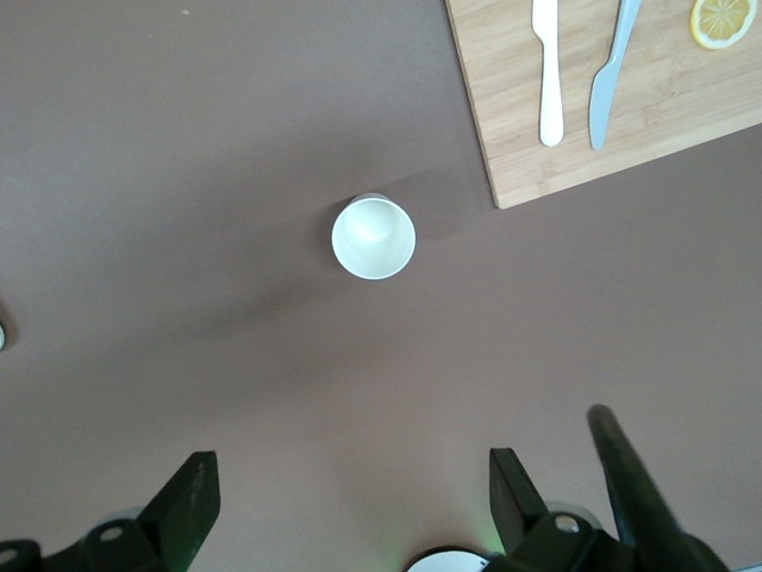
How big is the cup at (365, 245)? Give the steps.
Actual size ≈ 7.7 cm
Edge pixels: (344, 267), (401, 209)
Apparent size = sqrt((401 - 344)^2 + (267 - 209)^2) = 81 px
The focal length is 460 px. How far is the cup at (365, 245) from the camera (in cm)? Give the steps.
Distance from the camera = focal length * actual size / apparent size = 460 * 7.7 / 81 = 43.7 cm
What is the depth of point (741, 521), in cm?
69.7
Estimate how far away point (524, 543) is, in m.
0.10
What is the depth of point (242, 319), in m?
0.53
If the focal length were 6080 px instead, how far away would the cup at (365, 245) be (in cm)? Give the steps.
Distance from the camera = focal length * actual size / apparent size = 6080 * 7.7 / 81 = 578.0 cm
